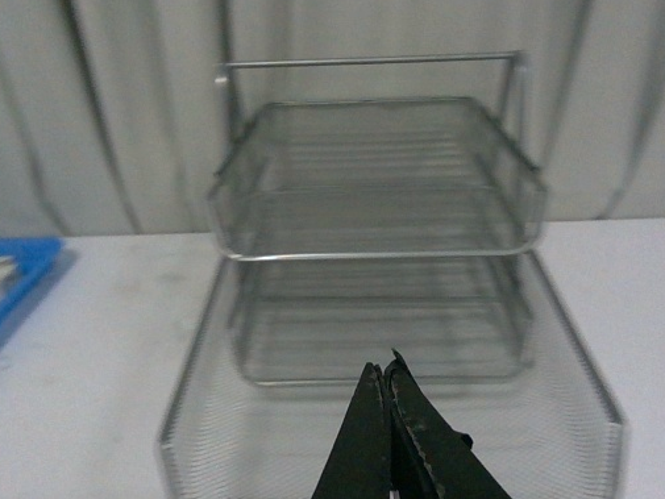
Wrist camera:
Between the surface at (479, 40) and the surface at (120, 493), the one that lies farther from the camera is the surface at (479, 40).
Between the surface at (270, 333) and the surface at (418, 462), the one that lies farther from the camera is the surface at (270, 333).
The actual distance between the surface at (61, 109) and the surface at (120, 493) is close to 17.9 in.
